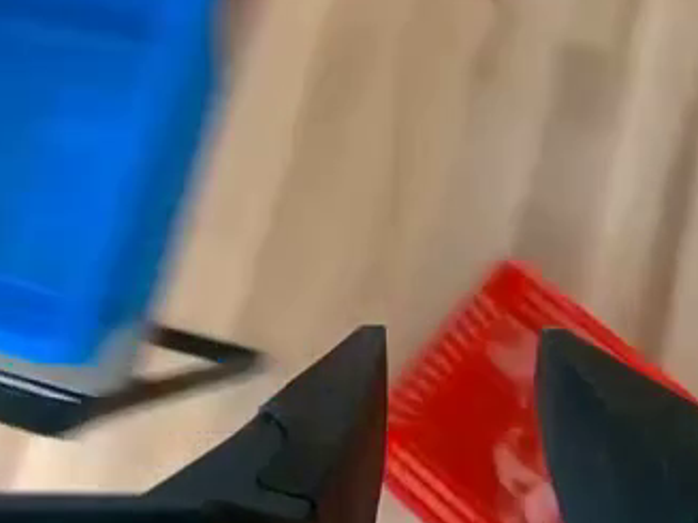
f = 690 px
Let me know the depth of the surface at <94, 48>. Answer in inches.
Somewhere near 10.2 inches.

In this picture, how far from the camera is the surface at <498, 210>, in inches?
Depth: 14.8 inches.

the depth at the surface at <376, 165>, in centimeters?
Roughly 39.1 centimeters.

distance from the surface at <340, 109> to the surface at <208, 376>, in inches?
My estimate is 6.8 inches.

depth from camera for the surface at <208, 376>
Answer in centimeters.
31.6 centimeters or so.

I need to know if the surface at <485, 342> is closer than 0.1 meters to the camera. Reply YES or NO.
NO.

